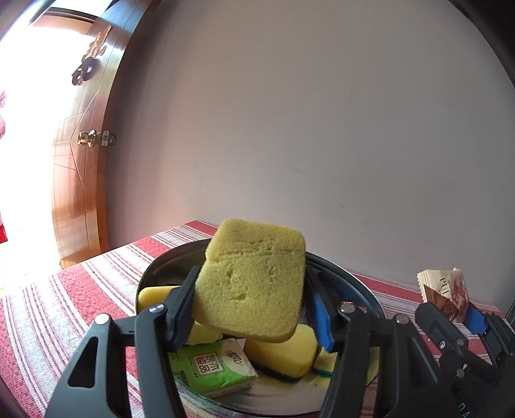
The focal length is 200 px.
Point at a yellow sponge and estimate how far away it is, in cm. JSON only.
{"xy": [249, 285], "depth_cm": 9.5}
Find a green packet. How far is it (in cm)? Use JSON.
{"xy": [217, 369], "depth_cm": 13.0}
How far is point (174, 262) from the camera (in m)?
0.23
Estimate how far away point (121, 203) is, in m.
0.68
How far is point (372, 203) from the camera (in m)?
0.38
